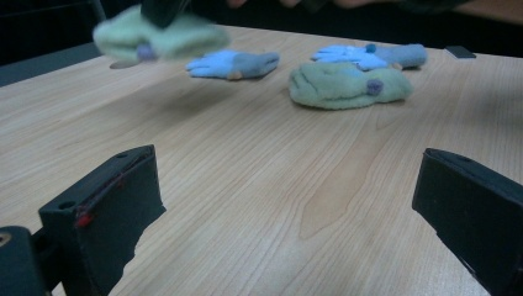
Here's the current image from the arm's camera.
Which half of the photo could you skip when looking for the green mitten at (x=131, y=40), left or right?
Right

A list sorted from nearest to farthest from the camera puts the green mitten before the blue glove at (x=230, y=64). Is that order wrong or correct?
Correct

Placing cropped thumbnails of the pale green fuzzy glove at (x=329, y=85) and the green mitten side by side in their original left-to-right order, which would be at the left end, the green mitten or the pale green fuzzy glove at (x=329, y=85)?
The green mitten

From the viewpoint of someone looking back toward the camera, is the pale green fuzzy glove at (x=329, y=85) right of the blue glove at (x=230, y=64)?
No

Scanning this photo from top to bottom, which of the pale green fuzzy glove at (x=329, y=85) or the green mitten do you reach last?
The pale green fuzzy glove

